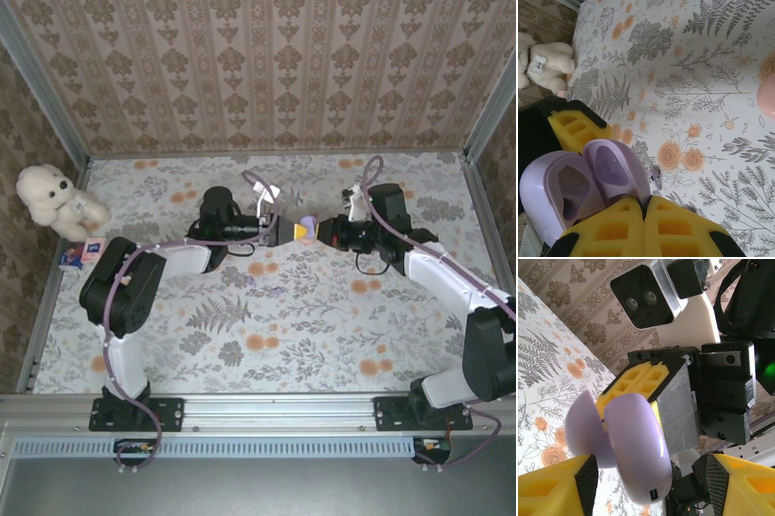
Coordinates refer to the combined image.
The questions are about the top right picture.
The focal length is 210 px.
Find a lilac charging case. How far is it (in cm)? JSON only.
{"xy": [548, 192], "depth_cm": 7.4}
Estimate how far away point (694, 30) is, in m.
0.31
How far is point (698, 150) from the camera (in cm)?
27.0
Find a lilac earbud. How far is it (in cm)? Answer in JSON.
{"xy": [654, 178], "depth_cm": 30.2}
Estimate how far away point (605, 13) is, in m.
0.54
